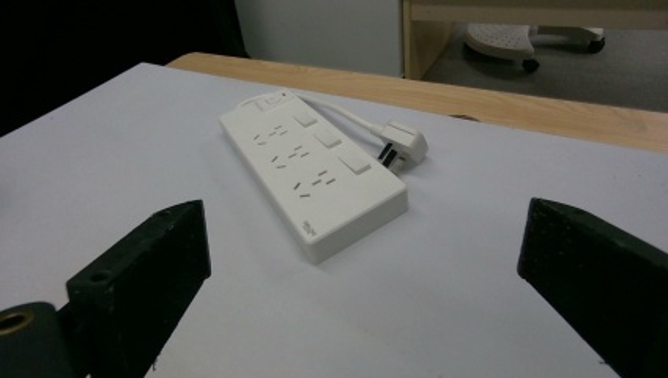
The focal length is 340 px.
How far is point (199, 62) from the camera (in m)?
0.622
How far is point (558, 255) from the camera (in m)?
0.082
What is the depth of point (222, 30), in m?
1.447
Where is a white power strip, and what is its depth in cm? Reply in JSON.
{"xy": [337, 196], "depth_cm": 25.4}
